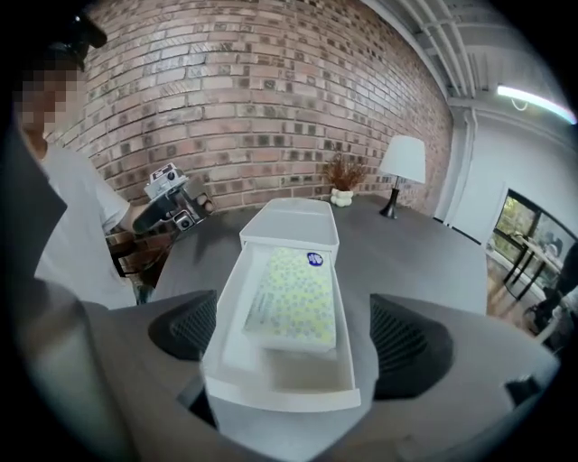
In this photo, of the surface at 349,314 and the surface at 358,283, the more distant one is the surface at 358,283.
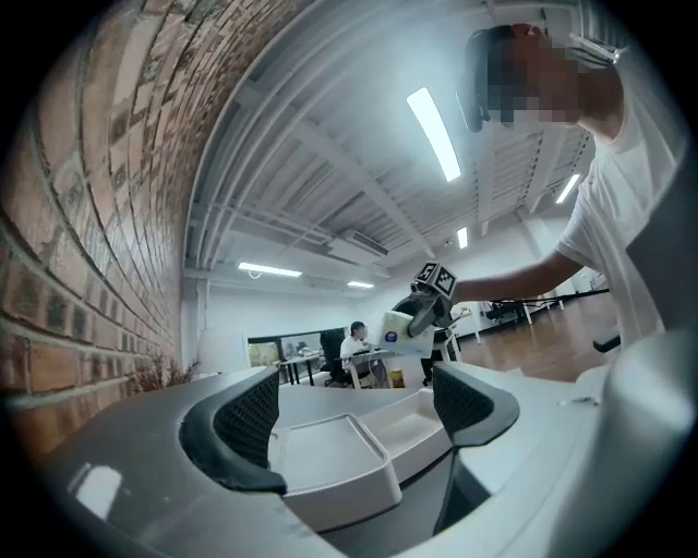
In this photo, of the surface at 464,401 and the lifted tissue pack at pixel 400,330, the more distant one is the lifted tissue pack at pixel 400,330.
